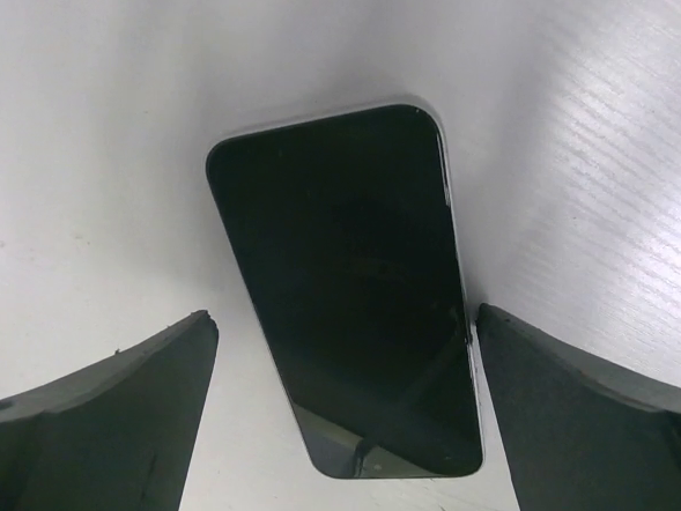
Question: Given 4 cm, is the spot at pixel <146, 449> nearer the camera than that?
Answer: No

Question: What's the range from the camera to the dark phone near <349, 291>? Report lengths in cm.
Answer: 14.7 cm

Question: Work out how far the spot at pixel <227, 60> is from the camera's viewpoint. Report lengths in cm.
Answer: 12.5 cm

